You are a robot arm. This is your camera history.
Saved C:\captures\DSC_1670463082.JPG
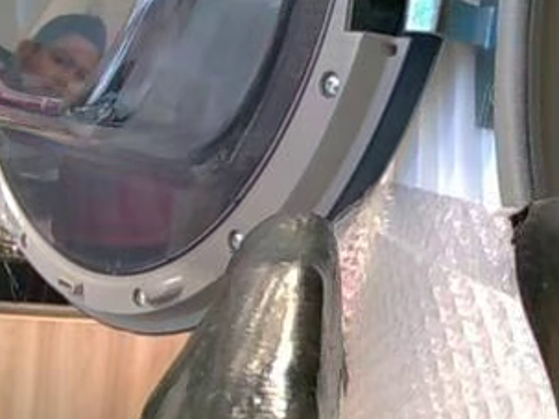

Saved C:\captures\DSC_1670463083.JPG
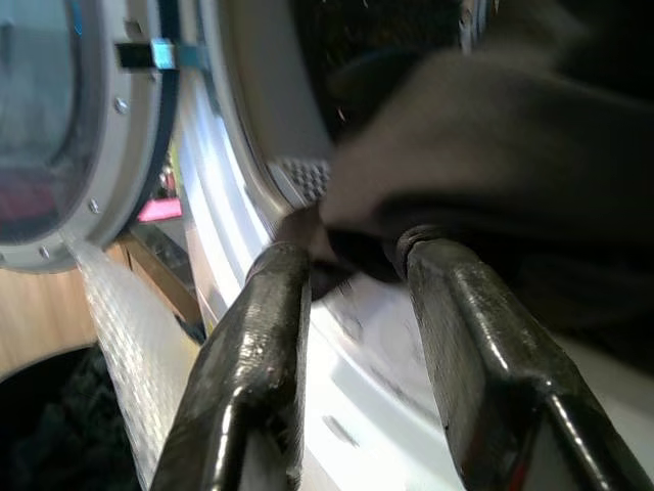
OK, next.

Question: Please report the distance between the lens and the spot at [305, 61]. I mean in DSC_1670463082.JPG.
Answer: Relative to the camera, the spot at [305, 61] sits at a depth of 12.8 inches.

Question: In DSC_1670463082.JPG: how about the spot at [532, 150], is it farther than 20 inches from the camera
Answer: No.

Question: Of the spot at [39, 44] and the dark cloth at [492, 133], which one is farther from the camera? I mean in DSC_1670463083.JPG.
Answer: Comparing the dark cloth at [492, 133] with the spot at [39, 44], the object at greater depth is the spot at [39, 44].

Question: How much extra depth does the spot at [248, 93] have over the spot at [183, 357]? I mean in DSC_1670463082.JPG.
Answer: The spot at [248, 93] sits deeper in the scene than the spot at [183, 357], by 10.9 inches.

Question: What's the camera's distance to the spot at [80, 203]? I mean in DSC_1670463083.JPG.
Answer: The photo places the spot at [80, 203] at a depth of 13.8 inches.

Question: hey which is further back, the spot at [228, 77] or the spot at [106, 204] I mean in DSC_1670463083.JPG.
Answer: Seen from the camera, of the spot at [228, 77] and the spot at [106, 204] the further one is the spot at [106, 204].

